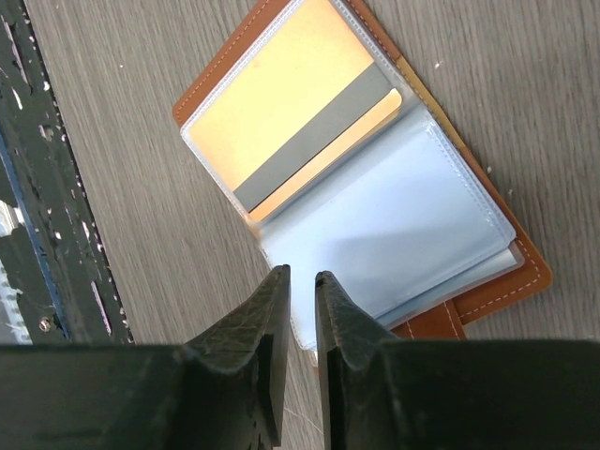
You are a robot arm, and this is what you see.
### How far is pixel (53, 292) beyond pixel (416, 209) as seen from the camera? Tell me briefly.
Close to 0.134 m.

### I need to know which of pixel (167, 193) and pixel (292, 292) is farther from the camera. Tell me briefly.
pixel (167, 193)

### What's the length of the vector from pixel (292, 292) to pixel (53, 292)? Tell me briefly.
Around 0.200 m.

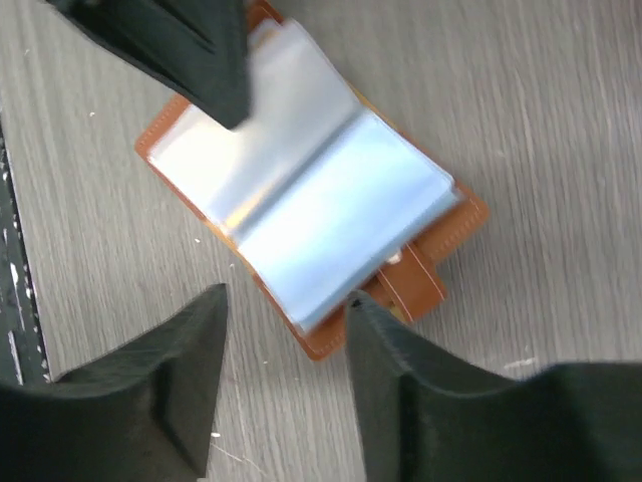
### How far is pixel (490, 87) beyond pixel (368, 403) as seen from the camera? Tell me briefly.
Close to 0.117 m.

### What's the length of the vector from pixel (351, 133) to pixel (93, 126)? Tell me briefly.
Around 0.145 m.

